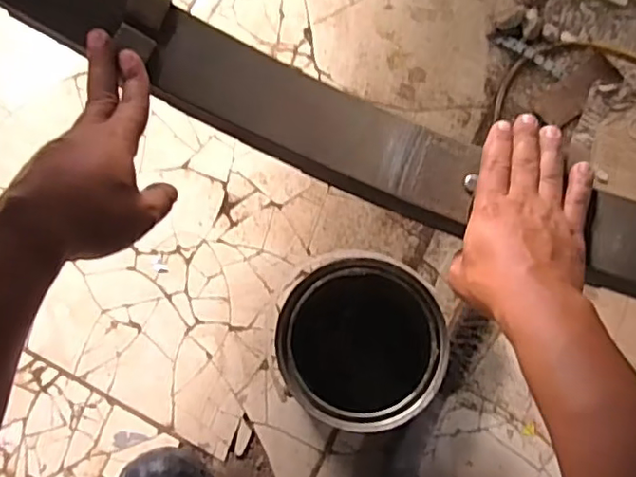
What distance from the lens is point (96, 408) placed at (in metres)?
0.668

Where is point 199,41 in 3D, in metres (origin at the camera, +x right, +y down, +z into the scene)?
(-0.086, -0.143, 0.437)

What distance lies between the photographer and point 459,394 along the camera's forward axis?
66.9cm

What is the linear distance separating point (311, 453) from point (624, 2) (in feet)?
2.214

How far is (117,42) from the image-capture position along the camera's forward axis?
1.322 feet

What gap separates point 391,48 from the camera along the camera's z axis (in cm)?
77.0

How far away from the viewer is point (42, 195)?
0.313m

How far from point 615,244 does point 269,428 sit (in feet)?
1.310

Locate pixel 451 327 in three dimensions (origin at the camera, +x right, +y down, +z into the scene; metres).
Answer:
(0.144, 0.096, 0.660)

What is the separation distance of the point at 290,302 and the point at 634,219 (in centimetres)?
28.1

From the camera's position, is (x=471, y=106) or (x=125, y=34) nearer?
(x=125, y=34)

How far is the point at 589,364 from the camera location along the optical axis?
1.095ft

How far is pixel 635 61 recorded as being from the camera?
0.758 m

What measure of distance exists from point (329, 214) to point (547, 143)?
12.09 inches

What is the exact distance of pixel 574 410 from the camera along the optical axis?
32.5cm

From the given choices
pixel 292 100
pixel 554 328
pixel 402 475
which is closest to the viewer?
pixel 554 328

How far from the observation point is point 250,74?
0.450m

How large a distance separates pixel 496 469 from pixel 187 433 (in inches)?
13.14

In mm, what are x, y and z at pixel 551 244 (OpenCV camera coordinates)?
(156, 4, 409)

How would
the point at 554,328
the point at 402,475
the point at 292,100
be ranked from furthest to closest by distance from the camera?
1. the point at 402,475
2. the point at 292,100
3. the point at 554,328

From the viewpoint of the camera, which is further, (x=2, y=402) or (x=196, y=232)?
(x=196, y=232)

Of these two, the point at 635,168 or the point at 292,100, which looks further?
the point at 635,168

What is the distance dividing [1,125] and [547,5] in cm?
71.1
